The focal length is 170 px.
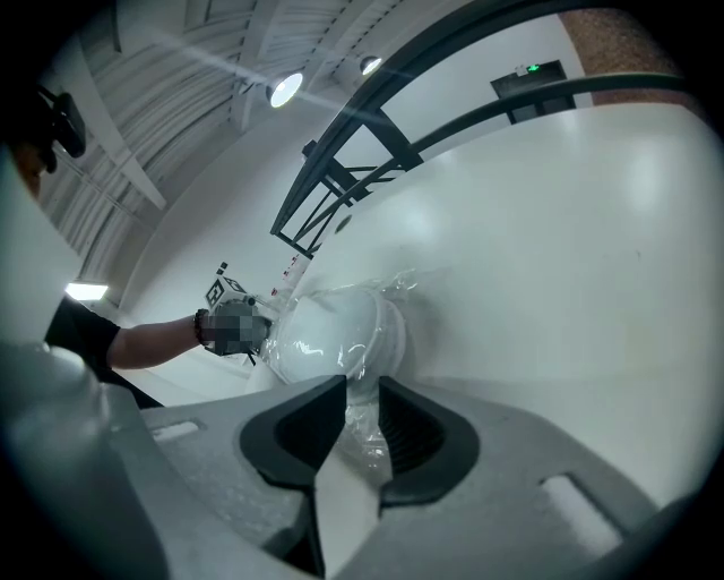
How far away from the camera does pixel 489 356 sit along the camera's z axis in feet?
0.252

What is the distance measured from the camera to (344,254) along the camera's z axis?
31.1cm

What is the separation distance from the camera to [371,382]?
0.115 m

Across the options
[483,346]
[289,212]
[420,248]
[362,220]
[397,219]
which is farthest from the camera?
[289,212]

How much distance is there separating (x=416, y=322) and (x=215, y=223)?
3.242m

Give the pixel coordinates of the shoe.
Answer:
(322,335)

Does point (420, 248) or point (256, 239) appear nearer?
point (420, 248)

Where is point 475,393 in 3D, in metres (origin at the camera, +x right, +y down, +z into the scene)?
(0.059, 0.052, 0.072)

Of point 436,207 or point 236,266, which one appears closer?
point 436,207

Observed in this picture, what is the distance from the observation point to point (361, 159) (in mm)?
3354

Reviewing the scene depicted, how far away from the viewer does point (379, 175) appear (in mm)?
551

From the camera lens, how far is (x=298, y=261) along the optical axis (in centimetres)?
278.6

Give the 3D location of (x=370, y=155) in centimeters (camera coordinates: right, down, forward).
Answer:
(18.3, -333.9, 348.8)

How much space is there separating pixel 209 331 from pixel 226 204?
120.14 inches

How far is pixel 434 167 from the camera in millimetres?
231

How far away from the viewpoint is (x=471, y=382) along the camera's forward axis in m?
0.077

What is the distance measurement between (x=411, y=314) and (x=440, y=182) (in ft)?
0.630

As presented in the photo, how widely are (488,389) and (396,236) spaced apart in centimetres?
18.7
